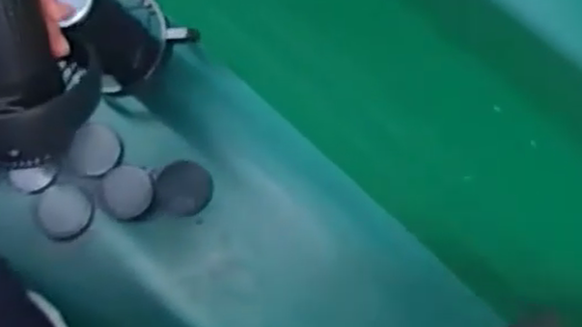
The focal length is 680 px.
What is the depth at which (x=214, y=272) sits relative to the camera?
62.4 cm

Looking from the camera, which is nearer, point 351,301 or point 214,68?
point 351,301

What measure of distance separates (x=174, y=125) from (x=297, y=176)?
0.422 feet

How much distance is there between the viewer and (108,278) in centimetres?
62.5

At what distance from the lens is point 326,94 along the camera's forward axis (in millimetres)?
686

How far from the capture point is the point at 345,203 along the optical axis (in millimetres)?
643

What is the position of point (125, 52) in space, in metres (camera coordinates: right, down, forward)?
(-0.152, -0.103, 0.636)

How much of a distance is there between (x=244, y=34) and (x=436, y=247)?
29.3 cm

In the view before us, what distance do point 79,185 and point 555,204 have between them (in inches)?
17.50

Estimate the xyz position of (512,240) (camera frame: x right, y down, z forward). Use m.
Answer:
(0.205, 0.071, 0.613)

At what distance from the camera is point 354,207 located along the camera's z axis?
0.642 meters

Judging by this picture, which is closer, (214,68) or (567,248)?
(567,248)

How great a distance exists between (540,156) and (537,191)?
0.035m

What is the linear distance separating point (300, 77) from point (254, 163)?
0.353ft

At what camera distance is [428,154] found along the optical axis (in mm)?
652

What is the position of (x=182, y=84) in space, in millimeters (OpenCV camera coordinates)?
(-105, -77, 667)

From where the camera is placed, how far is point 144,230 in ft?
2.078

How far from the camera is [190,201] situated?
2.106 feet

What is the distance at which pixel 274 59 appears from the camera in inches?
27.56

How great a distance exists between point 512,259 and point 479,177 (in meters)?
0.083
